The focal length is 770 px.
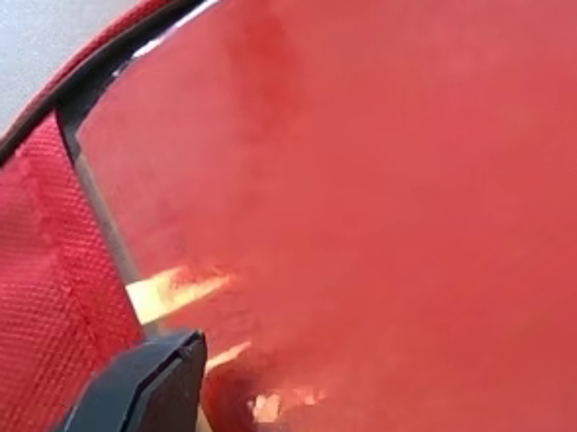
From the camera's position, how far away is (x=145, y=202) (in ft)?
0.52

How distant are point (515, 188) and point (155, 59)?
0.276ft

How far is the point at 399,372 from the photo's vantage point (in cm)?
13.1

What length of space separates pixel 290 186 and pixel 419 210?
26 millimetres

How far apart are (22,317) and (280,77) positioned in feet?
0.23

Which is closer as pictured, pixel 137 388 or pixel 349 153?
pixel 137 388

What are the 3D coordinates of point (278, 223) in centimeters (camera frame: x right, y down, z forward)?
(-0.2, 0.2, 14.9)

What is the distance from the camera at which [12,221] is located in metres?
0.16

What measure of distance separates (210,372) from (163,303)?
0.67 inches

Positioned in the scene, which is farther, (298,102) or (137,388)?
(298,102)

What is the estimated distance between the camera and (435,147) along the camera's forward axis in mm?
152

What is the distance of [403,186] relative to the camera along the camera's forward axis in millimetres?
149

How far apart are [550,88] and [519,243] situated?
36 mm

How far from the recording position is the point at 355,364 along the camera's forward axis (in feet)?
0.44

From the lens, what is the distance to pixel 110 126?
0.557ft

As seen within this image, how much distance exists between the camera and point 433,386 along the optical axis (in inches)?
5.08

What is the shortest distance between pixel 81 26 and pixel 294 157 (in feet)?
0.26

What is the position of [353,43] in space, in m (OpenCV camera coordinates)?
(0.014, -0.036, 0.168)

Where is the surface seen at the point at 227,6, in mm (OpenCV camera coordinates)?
(-13, -47, 182)

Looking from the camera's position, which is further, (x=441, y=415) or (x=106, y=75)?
(x=106, y=75)

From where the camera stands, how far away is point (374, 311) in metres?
0.14
